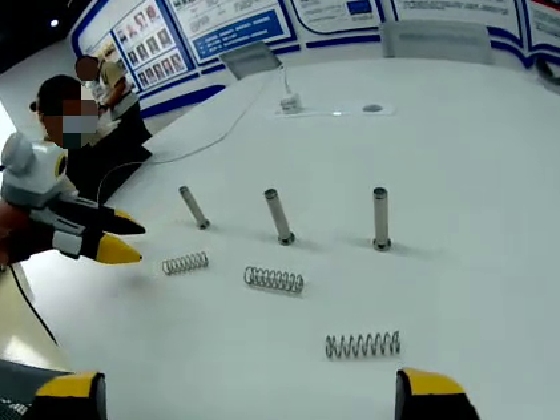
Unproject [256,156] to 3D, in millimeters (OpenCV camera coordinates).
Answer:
(-38, -89, 455)

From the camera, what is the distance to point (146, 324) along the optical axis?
235 millimetres

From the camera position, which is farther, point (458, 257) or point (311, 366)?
point (458, 257)

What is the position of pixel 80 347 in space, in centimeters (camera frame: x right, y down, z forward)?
(-22.2, 14.9, 22.6)

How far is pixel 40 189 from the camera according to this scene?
203 millimetres

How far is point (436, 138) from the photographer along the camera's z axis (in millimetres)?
360

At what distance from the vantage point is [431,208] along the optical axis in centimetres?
25.8

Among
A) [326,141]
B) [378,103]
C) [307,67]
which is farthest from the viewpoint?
[307,67]

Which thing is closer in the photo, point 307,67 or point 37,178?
point 37,178

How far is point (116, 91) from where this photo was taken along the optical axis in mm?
1965

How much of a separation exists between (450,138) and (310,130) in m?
0.236

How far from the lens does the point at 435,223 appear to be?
0.240m

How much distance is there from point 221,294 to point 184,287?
0.047 m

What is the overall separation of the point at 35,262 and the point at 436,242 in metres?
0.727

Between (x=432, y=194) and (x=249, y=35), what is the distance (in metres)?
2.513

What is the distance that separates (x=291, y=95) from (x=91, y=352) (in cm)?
56.3

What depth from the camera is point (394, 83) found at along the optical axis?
2.002 ft

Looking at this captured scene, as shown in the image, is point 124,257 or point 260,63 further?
point 260,63

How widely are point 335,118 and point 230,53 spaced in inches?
51.50

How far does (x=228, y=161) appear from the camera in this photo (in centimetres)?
47.1

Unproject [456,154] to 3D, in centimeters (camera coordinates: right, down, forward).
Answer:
(23.8, -8.0, 31.8)

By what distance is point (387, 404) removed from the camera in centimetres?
13.3

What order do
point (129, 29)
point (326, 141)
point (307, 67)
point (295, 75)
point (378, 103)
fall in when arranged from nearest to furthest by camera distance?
point (326, 141) < point (378, 103) < point (295, 75) < point (307, 67) < point (129, 29)
